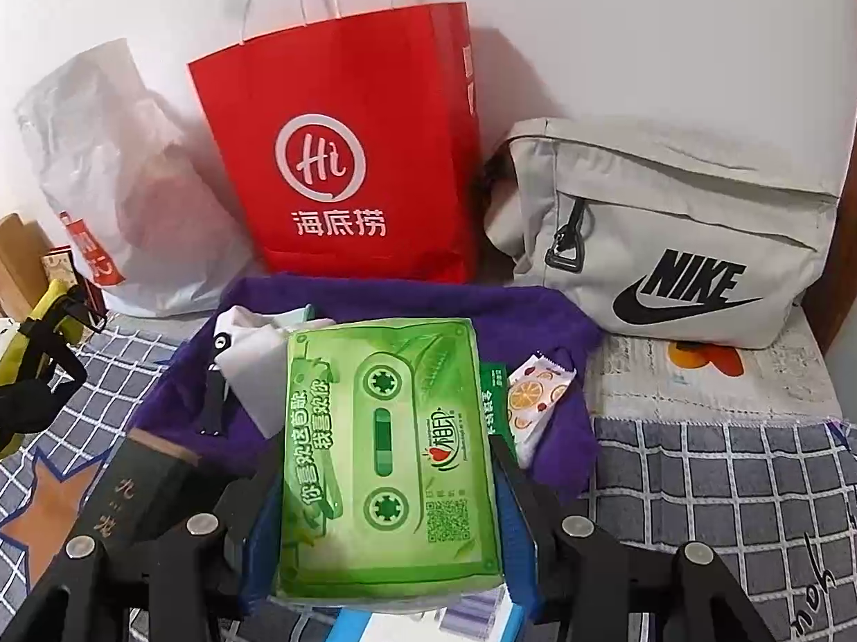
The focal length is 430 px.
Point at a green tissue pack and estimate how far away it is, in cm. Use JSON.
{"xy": [386, 460], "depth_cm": 9.4}
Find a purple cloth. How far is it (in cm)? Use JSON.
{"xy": [549, 335], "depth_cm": 32.8}
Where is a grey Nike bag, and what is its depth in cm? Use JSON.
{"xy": [680, 238], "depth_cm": 27.3}
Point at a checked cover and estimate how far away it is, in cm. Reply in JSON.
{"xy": [729, 487], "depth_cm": 22.8}
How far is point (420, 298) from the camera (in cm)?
38.9
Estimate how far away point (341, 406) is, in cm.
10.1
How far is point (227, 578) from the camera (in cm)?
6.4
